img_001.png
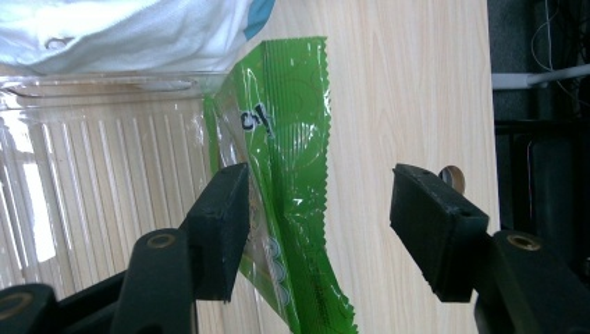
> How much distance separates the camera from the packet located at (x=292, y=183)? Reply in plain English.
In this image, the depth of the packet located at (x=292, y=183) is roughly 0.086 metres.
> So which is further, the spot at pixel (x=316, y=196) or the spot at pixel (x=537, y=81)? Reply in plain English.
Looking at the spot at pixel (x=316, y=196) and the spot at pixel (x=537, y=81), the one further back is the spot at pixel (x=537, y=81).
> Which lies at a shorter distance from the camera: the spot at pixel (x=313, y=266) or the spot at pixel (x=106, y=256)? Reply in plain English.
Of the spot at pixel (x=313, y=266) and the spot at pixel (x=106, y=256), nearest the camera position is the spot at pixel (x=313, y=266).
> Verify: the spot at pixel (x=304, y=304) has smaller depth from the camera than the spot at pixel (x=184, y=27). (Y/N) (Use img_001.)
Y
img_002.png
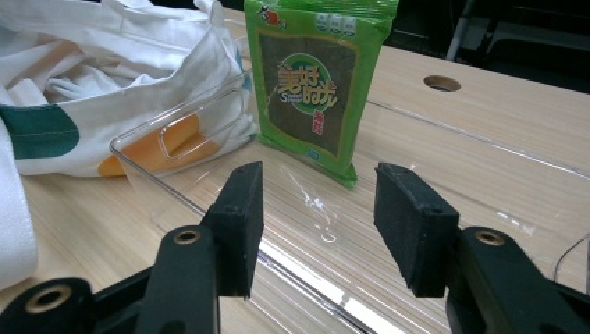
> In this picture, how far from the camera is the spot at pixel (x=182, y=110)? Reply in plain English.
The scene depth at the spot at pixel (x=182, y=110) is 0.232 metres.
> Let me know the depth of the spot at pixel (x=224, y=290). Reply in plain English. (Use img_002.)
The estimated depth of the spot at pixel (x=224, y=290) from the camera is 0.078 metres.
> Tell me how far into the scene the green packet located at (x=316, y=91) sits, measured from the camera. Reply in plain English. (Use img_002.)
From the lens, the green packet located at (x=316, y=91) is about 0.233 metres away.
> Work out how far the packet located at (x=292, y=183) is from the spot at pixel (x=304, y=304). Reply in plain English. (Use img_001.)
A straight line from the packet located at (x=292, y=183) to the spot at pixel (x=304, y=304) would be 0.049 metres long.
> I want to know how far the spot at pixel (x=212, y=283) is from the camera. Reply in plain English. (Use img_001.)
The distance from the camera to the spot at pixel (x=212, y=283) is 0.073 metres.
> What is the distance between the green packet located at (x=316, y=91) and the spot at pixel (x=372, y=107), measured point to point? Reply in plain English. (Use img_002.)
The green packet located at (x=316, y=91) and the spot at pixel (x=372, y=107) are 0.158 metres apart.
